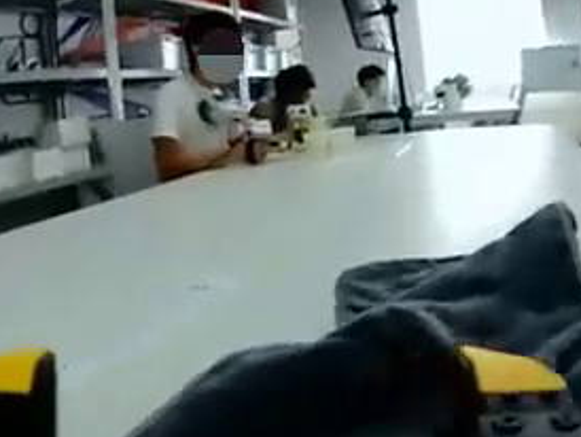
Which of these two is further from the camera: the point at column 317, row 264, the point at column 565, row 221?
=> point at column 317, row 264
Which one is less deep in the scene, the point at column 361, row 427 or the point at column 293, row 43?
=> point at column 361, row 427
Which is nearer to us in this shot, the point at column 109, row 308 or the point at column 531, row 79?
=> point at column 109, row 308
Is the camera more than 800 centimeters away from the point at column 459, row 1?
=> No
